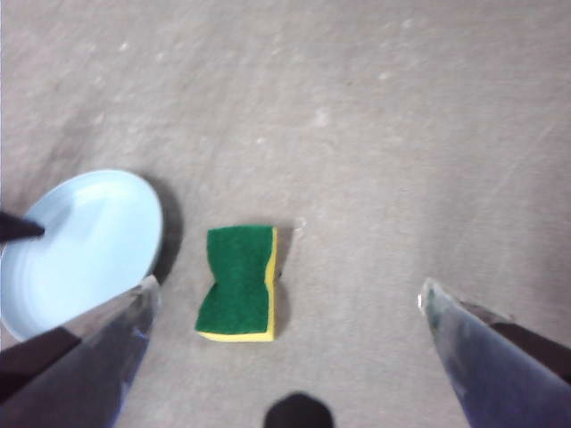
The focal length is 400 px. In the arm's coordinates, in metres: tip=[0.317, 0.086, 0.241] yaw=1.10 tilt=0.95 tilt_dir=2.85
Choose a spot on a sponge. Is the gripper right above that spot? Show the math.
Sponge: pixel (236, 309)
Going straight down, the gripper lands at: (356, 393)
Gap right in the image ~ -0.093 m
Gap up in the image ~ 0.062 m
Image right, in the arm's axes = (cos(yaw), sin(yaw)) = (cos(1.10), sin(1.10)) = (0.454, 0.891)
Image up, in the arm's axes = (-sin(yaw), cos(yaw)) = (-0.891, 0.454)
Move = gap right * image right + gap up * image up = -0.093 * (0.454, 0.891) + 0.062 * (-0.891, 0.454) = (-0.097, -0.055) m
Target = tip + move = (0.317, 0.086) + (-0.097, -0.055) = (0.220, 0.031) m
Distance to move = sqrt((-0.097)**2 + (-0.055)**2) = 0.112 m
Lined up (within 0.02 m)? 0.112 >= 0.02, so no
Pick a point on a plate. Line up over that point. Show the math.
Plate: pixel (100, 218)
Going straight down, the gripper lands at: (356, 393)
Gap right in the image ~ -0.280 m
Gap up in the image ~ 0.192 m
Image right, in the arm's axes = (cos(yaw), sin(yaw)) = (cos(1.10), sin(1.10)) = (0.454, 0.891)
Image up, in the arm's axes = (-sin(yaw), cos(yaw)) = (-0.891, 0.454)
Move = gap right * image right + gap up * image up = -0.280 * (0.454, 0.891) + 0.192 * (-0.891, 0.454) = (-0.298, -0.162) m
Target = tip + move = (0.317, 0.086) + (-0.298, -0.162) = (0.019, -0.076) m
Distance to move = sqrt((-0.298)**2 + (-0.162)**2) = 0.339 m
Lined up already (within 0.02 m)? 0.339 >= 0.02, so no
